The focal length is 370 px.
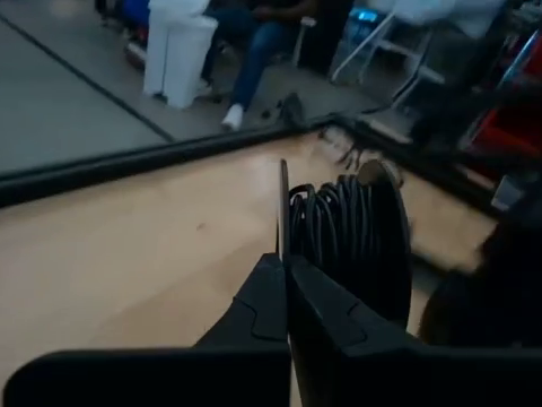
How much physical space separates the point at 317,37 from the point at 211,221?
446.3 centimetres

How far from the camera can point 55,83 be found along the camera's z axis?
2.330 metres

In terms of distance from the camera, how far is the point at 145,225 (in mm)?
301

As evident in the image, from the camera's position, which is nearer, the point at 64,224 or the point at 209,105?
the point at 64,224

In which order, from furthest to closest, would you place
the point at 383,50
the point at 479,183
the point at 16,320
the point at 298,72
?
1. the point at 383,50
2. the point at 298,72
3. the point at 479,183
4. the point at 16,320

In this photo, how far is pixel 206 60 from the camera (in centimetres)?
283.5

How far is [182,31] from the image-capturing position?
2399 mm

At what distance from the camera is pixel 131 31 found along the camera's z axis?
3.236 m

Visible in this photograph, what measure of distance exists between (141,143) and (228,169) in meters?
1.793

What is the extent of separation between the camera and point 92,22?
383.4 cm

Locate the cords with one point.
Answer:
[348, 244]

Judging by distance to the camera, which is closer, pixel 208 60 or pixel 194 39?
pixel 194 39

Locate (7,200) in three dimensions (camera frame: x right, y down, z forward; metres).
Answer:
(-0.201, -0.002, 0.266)

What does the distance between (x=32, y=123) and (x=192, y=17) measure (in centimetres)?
119.5

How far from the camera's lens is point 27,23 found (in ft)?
10.365

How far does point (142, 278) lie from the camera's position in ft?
0.837

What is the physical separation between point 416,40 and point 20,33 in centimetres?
408.7

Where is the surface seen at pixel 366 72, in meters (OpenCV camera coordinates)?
(1.232, -1.696, 4.819)
